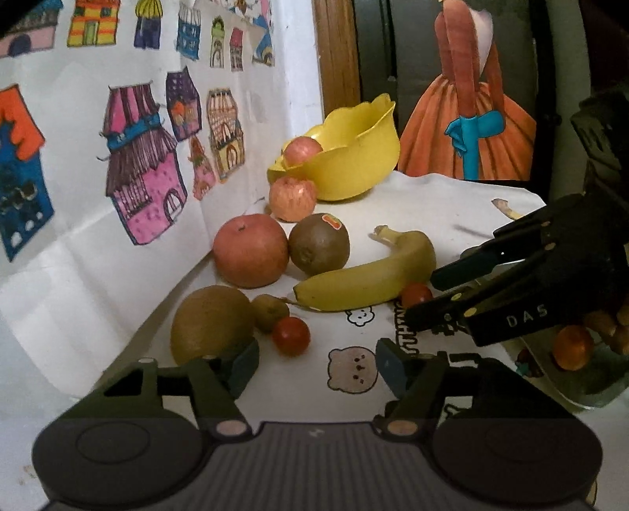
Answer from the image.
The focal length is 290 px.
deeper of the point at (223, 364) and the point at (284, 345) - the point at (284, 345)
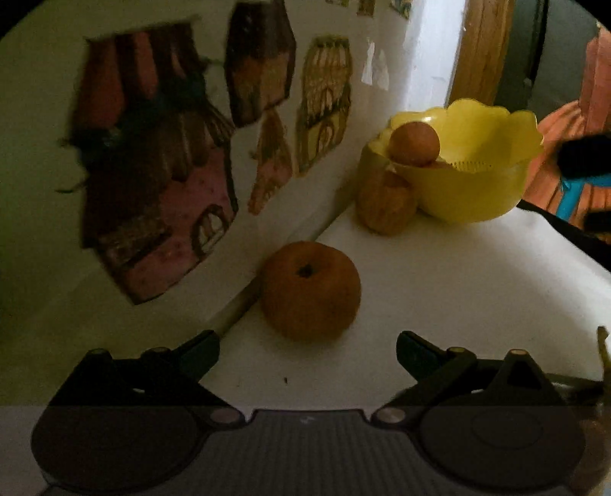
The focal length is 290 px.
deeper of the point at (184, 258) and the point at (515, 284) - the point at (515, 284)
